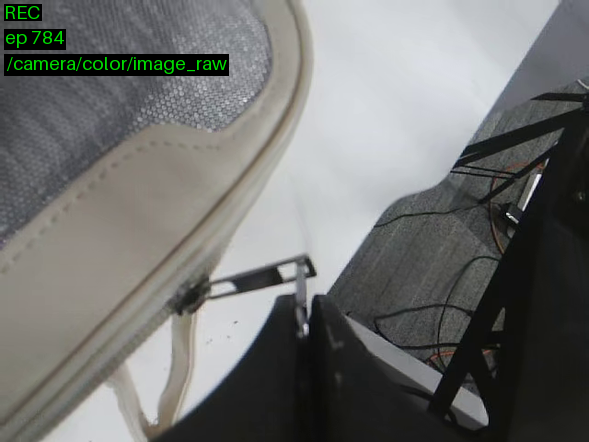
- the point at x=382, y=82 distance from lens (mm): 327
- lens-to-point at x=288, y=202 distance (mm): 280
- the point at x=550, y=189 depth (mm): 334
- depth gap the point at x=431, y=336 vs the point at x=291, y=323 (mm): 1113
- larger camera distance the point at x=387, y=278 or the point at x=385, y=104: point at x=387, y=278
